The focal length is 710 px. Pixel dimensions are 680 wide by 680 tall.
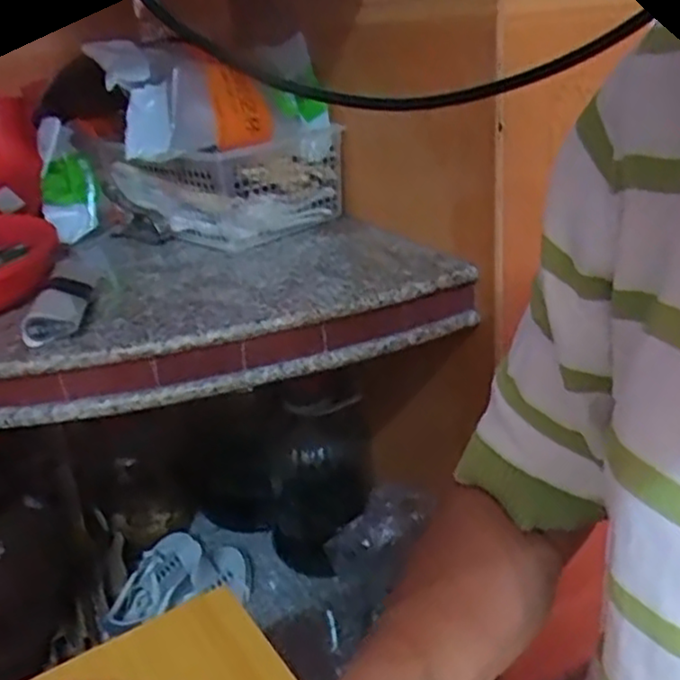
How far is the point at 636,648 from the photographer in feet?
0.785

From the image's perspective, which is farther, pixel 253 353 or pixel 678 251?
pixel 253 353

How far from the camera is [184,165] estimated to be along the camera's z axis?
2.539 ft

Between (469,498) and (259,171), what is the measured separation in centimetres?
54.4

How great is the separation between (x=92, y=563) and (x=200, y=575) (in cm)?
16.4

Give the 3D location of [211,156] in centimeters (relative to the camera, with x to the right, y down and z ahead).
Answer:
(-13.9, -19.9, 77.4)

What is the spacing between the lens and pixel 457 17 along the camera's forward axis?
2.779 ft

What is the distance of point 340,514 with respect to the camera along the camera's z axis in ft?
3.332

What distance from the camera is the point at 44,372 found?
0.586 m

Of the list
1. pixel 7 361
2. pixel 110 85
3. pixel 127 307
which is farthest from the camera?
pixel 110 85

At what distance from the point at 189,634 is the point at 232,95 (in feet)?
1.927

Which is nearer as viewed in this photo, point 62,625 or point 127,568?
point 62,625

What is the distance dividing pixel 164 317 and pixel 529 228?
0.343 meters

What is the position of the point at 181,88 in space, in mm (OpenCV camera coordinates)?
(-170, -269, 762)

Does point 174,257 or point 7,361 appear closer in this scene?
point 7,361

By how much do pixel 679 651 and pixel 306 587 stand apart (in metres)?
0.885

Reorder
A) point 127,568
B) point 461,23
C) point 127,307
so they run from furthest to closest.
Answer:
1. point 127,568
2. point 461,23
3. point 127,307

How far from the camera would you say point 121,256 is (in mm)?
827

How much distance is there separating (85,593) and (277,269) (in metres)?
0.560

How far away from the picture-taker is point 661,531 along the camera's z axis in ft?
0.717

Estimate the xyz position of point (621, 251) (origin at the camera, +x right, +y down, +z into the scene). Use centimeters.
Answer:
(10.4, -3.3, 26.2)

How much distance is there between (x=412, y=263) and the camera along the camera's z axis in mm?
712

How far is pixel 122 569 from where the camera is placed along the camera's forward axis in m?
1.054
